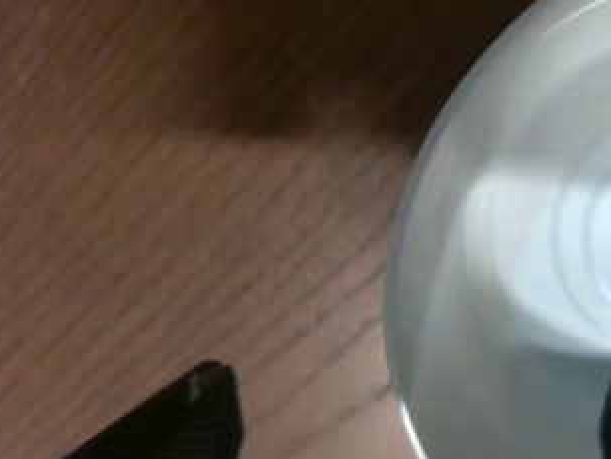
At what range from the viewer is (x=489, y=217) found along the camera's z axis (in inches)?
5.18

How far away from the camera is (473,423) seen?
4.75 inches

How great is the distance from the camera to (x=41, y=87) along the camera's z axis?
14.8 cm

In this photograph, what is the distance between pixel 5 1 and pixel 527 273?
0.124 meters

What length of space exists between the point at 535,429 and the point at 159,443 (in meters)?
0.086

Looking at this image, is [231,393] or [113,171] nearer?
[231,393]

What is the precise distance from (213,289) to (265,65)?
0.052 meters

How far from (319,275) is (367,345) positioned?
0.065ft

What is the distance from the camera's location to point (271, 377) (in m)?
0.158

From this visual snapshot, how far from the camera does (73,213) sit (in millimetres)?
156

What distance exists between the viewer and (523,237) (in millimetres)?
132

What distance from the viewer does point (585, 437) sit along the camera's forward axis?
13.3 centimetres

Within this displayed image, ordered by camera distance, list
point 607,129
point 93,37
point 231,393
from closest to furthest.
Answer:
point 231,393, point 607,129, point 93,37

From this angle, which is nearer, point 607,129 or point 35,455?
point 607,129

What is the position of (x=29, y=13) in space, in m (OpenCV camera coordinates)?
(-0.057, -0.046, 0.144)

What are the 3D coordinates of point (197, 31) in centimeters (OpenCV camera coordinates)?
(-2.2, -4.1, 13.6)

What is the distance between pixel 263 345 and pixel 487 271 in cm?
5.5

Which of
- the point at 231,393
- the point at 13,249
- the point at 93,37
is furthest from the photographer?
the point at 13,249

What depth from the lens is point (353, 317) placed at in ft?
0.486

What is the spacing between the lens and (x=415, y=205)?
0.317 feet

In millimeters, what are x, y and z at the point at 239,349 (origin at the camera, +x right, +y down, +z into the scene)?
(-14, 28, 157)

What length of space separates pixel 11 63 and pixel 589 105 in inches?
4.80

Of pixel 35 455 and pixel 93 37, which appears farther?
pixel 35 455
